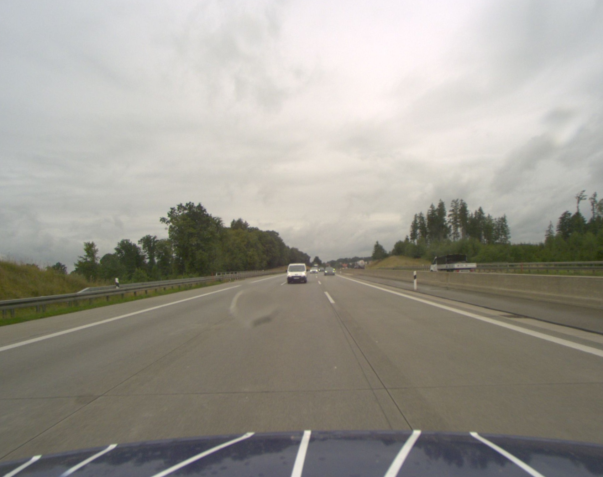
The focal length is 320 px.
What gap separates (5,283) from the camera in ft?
52.9

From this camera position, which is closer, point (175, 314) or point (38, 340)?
point (38, 340)

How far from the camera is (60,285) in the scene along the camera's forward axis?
19.2 metres

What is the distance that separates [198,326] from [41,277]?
1529 cm

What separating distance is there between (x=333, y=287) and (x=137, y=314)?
13.8 m

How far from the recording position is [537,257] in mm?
75862

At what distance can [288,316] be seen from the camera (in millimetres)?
10713

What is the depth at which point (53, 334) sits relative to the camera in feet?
29.5

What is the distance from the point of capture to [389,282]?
27.1 metres

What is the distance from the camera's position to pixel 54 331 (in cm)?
942

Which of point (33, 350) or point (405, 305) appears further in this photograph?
point (405, 305)

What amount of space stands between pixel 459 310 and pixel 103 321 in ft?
39.5

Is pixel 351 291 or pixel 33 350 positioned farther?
pixel 351 291

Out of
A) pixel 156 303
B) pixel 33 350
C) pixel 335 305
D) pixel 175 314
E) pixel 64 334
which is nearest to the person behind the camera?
pixel 33 350

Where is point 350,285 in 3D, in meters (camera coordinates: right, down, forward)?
(4.00, 3.80, 25.95)

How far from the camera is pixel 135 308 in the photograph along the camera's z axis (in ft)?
47.4

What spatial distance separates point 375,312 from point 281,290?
12615mm

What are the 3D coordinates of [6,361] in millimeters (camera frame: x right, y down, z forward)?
(-5769, 2418, 6288)

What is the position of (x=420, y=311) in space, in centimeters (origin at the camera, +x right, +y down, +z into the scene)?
(410, 249, 1082)

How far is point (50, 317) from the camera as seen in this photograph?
465 inches

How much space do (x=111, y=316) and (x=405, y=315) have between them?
421 inches

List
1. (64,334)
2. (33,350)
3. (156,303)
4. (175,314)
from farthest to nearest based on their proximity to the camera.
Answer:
(156,303) → (175,314) → (64,334) → (33,350)

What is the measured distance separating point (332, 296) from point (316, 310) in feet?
17.4
